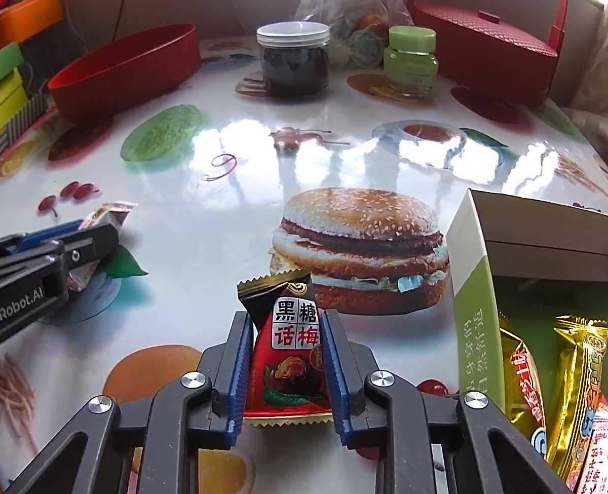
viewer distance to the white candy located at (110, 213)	15.8 cm
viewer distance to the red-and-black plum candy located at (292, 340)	10.7 cm
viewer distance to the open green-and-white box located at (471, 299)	11.5 cm
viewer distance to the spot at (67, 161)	22.9 cm
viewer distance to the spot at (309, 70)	25.9 cm
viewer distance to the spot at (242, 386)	8.6 cm
